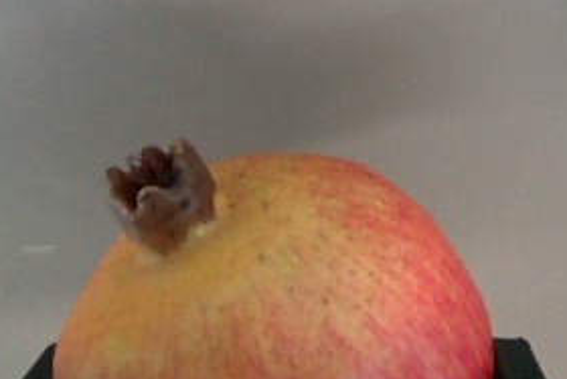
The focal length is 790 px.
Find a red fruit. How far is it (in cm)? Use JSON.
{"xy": [276, 363], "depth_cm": 11.0}
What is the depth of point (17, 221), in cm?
32.5
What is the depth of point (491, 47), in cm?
26.4
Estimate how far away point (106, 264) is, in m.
0.134
